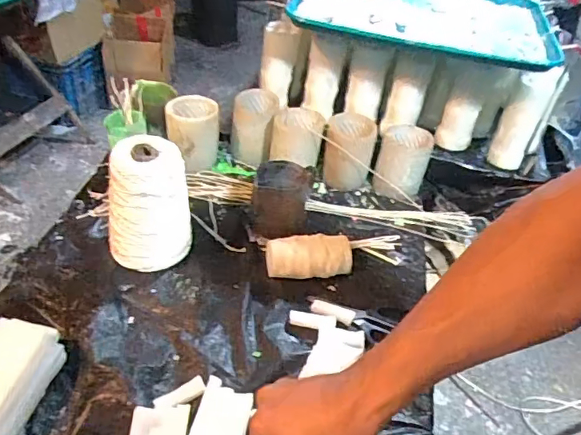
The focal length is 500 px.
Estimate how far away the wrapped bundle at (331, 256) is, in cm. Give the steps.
Endpoints: (263, 249), (399, 243)
Real span ≈ 20.7 cm
Span in the image = sqrt((399 - 263)^2 + (249 - 243)^2) = 136 px
Depth = focal length * real span / span in the image = 500 * 20.7 / 136 = 76.1 cm
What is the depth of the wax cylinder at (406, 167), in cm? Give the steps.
Endpoints: (411, 125), (393, 198)
Real span ≈ 13.6 cm
Span in the image = sqrt((411 - 393)^2 + (198 - 125)^2) = 75 px
Depth = focal length * real span / span in the image = 500 * 13.6 / 75 = 90.7 cm
